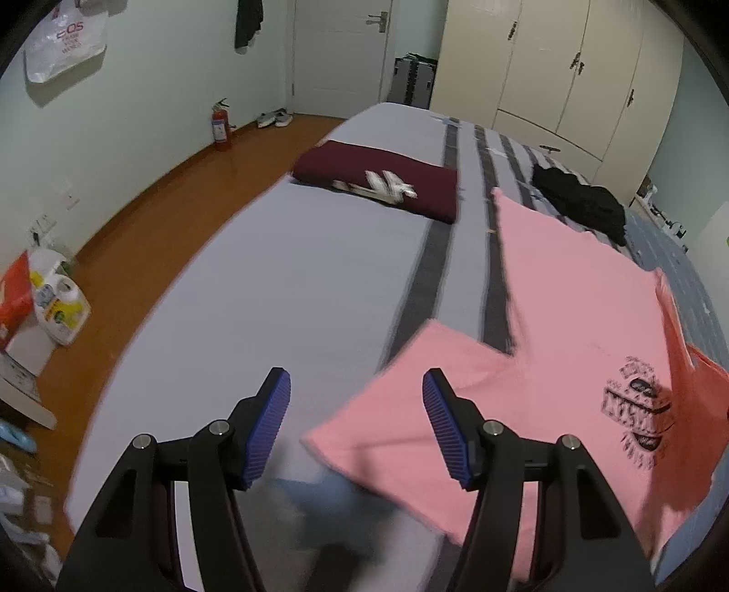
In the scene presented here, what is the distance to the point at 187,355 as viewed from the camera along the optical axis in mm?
275

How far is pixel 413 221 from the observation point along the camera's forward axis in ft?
1.462

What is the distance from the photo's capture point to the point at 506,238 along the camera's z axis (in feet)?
1.445

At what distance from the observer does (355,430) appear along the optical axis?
9.65 inches

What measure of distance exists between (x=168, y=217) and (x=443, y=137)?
1.335 metres

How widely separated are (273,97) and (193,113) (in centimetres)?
84.6

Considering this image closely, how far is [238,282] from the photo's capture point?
0.343 meters

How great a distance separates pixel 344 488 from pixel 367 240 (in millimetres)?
321

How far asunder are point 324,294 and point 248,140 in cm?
194.3

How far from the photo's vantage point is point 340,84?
1.785 meters

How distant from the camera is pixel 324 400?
0.262 m

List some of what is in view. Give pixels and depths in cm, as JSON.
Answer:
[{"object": "bed", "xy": [274, 283], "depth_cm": 34.7}]

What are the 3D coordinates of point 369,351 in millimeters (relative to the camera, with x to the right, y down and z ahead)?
(12, 57, 299)

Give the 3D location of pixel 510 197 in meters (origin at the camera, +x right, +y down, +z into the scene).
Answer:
(0.353, -0.234, 0.553)

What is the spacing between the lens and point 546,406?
10.01 inches

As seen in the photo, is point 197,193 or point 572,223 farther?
point 197,193

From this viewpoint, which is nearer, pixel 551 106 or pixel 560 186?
pixel 560 186

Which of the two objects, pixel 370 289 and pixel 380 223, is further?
pixel 380 223
